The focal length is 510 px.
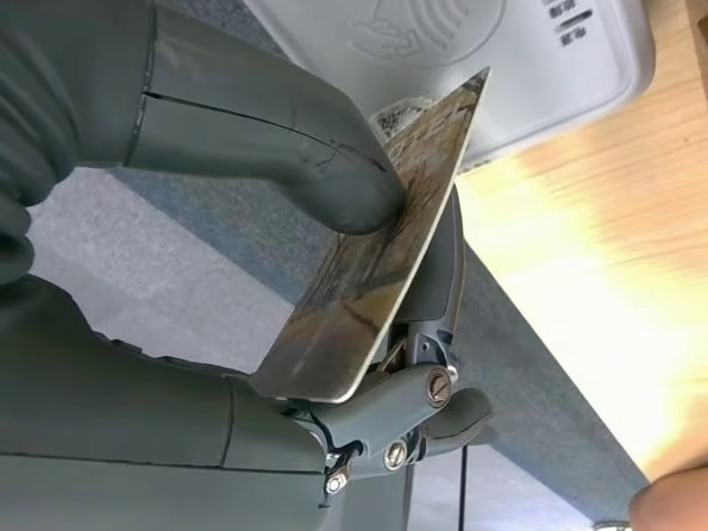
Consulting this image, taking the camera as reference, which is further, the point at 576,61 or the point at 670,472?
the point at 670,472

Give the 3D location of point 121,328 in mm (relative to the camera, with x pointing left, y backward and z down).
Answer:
(1052, -2384, 285)

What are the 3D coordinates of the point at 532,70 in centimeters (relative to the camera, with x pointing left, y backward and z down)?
(-4.6, -13.1, -5.0)

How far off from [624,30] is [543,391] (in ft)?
7.358

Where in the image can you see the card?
[386,260]

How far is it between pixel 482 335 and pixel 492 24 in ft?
6.033

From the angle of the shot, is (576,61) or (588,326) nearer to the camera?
(576,61)

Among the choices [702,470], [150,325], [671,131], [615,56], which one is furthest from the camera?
[150,325]

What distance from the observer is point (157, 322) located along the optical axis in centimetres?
226.6

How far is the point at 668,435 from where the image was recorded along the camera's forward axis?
0.366 m

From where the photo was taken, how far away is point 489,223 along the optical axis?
8.97 inches

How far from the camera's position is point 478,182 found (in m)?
0.214

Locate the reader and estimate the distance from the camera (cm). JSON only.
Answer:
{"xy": [451, 39], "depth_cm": 12.9}

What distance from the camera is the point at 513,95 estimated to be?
137mm

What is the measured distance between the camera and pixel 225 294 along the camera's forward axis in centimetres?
196.8

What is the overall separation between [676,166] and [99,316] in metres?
2.493

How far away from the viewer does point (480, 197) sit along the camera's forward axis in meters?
0.219

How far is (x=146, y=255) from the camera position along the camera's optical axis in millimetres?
1874

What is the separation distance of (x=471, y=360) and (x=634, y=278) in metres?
1.858
